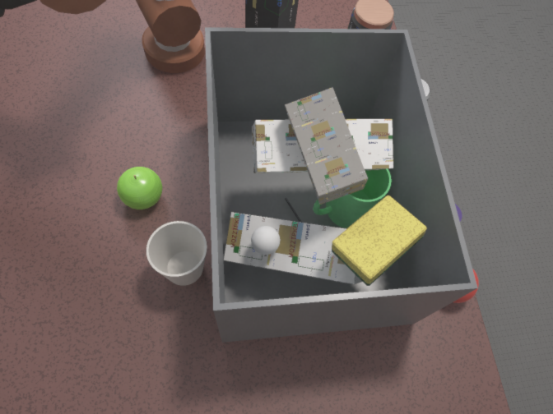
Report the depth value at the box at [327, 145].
Close to 0.563 m.
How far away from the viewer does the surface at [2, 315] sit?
That's 0.684 m.
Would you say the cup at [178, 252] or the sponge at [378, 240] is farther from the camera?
It's the cup.
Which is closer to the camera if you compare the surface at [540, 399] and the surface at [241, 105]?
Going with the surface at [241, 105].
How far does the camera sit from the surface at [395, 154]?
Its depth is about 0.738 m.
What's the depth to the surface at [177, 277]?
I'd say 0.635 m.
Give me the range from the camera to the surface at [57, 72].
0.870 m.
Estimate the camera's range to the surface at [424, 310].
Estimated at 0.608 m.
